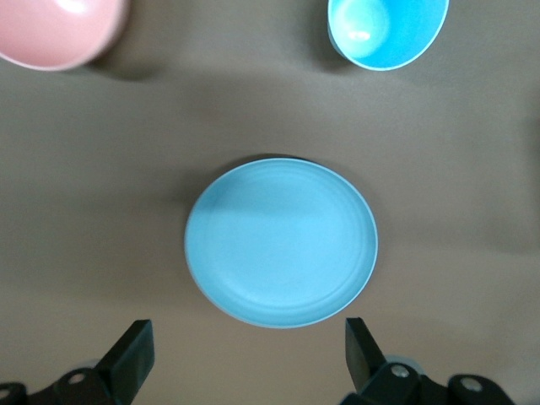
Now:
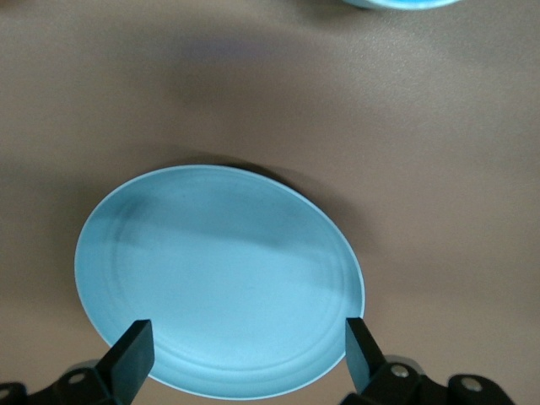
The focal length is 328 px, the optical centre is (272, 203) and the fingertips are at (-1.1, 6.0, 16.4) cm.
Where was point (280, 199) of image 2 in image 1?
[318, 178]
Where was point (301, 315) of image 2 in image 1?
[335, 260]
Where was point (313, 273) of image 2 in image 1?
[342, 228]
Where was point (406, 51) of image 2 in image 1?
[384, 81]
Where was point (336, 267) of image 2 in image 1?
[357, 222]
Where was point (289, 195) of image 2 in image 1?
[324, 174]
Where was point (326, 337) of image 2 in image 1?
[353, 273]
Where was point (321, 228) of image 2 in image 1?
[345, 194]
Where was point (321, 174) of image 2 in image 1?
[341, 160]
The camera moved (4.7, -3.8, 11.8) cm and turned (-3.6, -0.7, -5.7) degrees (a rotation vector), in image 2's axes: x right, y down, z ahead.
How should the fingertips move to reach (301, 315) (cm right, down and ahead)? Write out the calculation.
Same point in image 1: (335, 260)
Lens distortion: small
Corrected for the turn = (335, 260) rotated by (3.6, 0.7, 5.7) degrees = (334, 245)
Parallax in y = 245 - 315 = -70 px
Pixels from centre = 245 - 203 = 42 px
Depth = (focal length · move down - pixels from centre · move ahead) / parallax = (328 · (-3.8) - 42 · 11.8) / (-70) = (-1246.4 - 495.6) / (-70) = -1742 / (-70) = 24.9 cm
Right of the camera = (x - centre x) · depth / focal length = (301 - 272) · 24.9 / 328 = 2.2 cm
Down from the camera = (y - centre y) · depth / focal length = (315 - 203) · 24.9 / 328 = 8.5 cm
From the fingertips = (right, down, depth) - fingertips = (2.2, 8.5, 24.9) - (-1.1, 6.0, 16.4) = (3.3, 2.5, 8.5) cm
Between the fingers? no
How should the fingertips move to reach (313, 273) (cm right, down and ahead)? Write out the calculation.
Same point in image 1: (342, 228)
Lens distortion: small
Corrected for the turn = (342, 228) rotated by (3.6, 0.7, 5.7) degrees = (344, 214)
Parallax in y = 214 - 273 = -59 px
Pixels from centre = 214 - 203 = 11 px
Depth = (focal length · move down - pixels from centre · move ahead) / parallax = (328 · (-3.8) - 11 · 11.8) / (-59) = (-1246.4 - 129.8) / (-59) = -1376.2 / (-59) = 23.3 cm
Right of the camera = (x - centre x) · depth / focal length = (313 - 272) · 23.3 / 328 = 2.9 cm
Down from the camera = (y - centre y) · depth / focal length = (273 - 203) · 23.3 / 328 = 5.0 cm
From the fingertips = (right, down, depth) - fingertips = (2.9, 5.0, 23.3) - (-1.1, 6.0, 16.4) = (4.0, -1.0, 6.9) cm
Between the fingers? no
